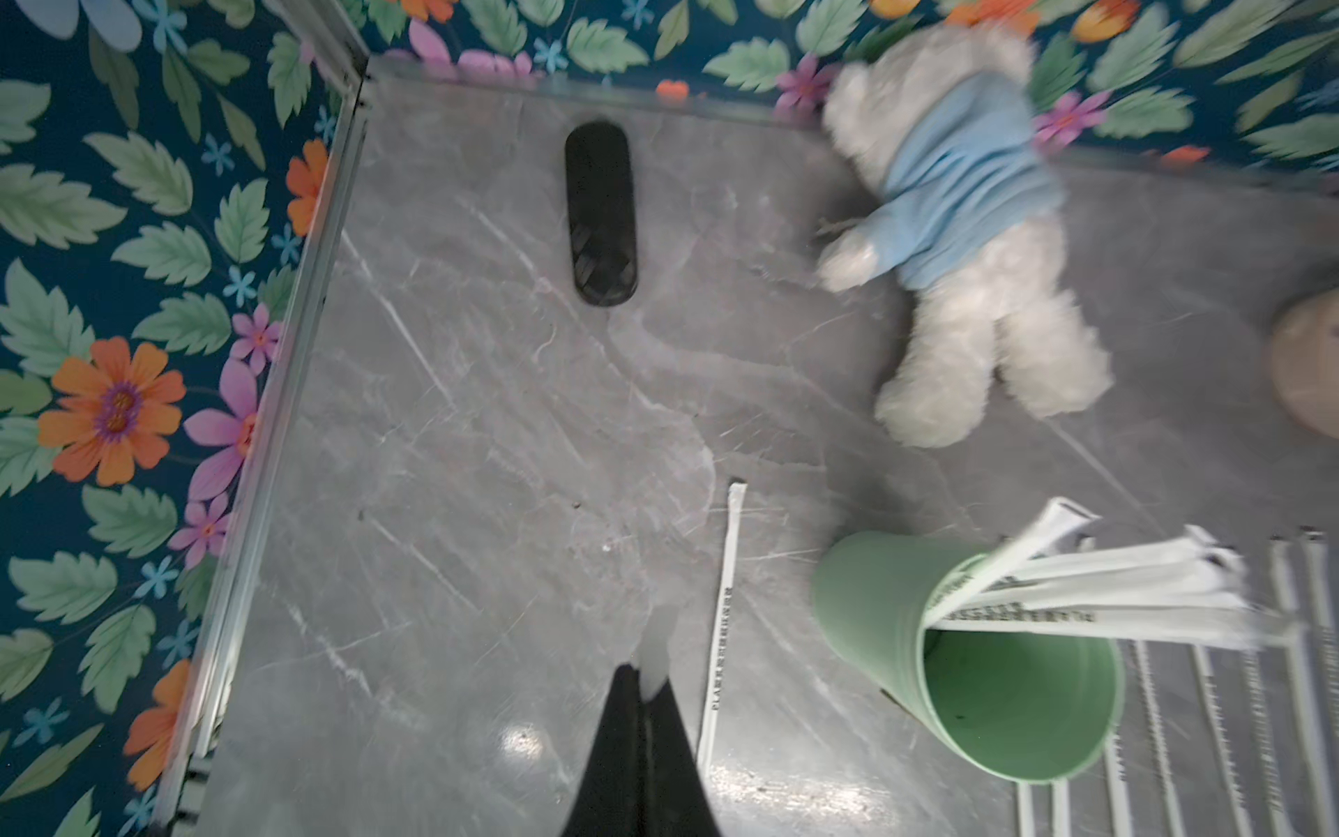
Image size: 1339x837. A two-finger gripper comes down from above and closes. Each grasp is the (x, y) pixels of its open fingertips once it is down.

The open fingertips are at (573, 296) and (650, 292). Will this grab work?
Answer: No

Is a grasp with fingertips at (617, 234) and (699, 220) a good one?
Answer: No

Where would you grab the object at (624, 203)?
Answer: [[563, 225], [646, 218]]

